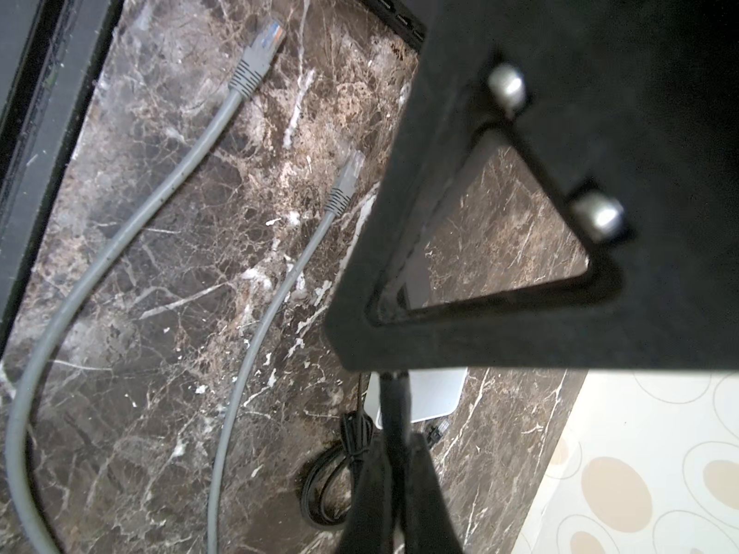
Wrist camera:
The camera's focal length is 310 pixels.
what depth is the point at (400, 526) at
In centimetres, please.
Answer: approximately 7.3 cm
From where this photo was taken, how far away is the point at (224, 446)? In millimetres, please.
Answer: approximately 222 mm
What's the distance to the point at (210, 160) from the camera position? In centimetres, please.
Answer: approximately 18.2 cm
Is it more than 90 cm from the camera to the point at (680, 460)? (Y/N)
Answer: N
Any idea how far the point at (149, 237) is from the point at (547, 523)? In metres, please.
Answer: approximately 0.763 m
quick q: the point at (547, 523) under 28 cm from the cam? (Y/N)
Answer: N
